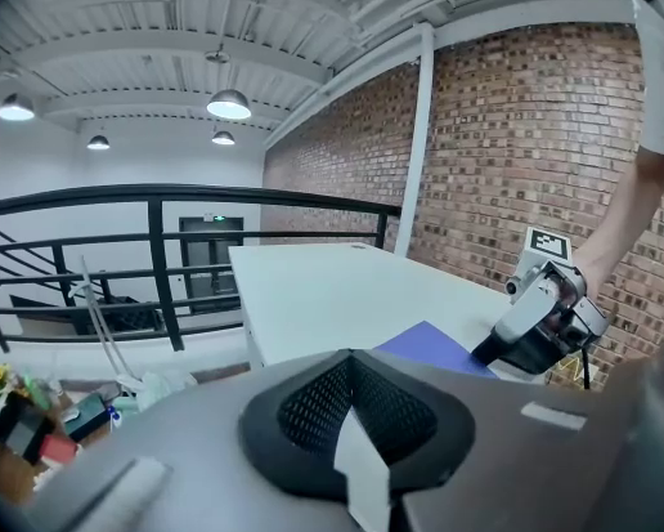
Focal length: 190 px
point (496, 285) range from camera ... 92 centimeters
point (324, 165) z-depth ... 244 centimeters
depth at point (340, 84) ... 191 centimeters
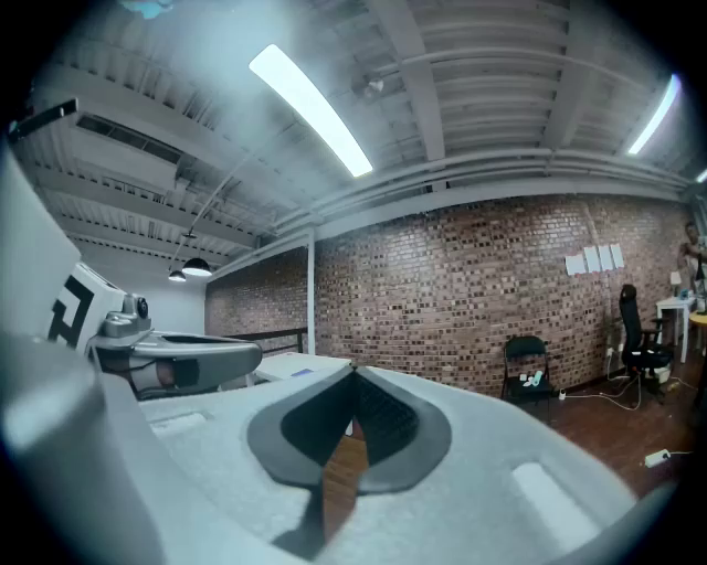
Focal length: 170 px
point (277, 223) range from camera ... 236 centimeters
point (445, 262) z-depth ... 178 centimeters
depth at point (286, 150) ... 154 centimeters
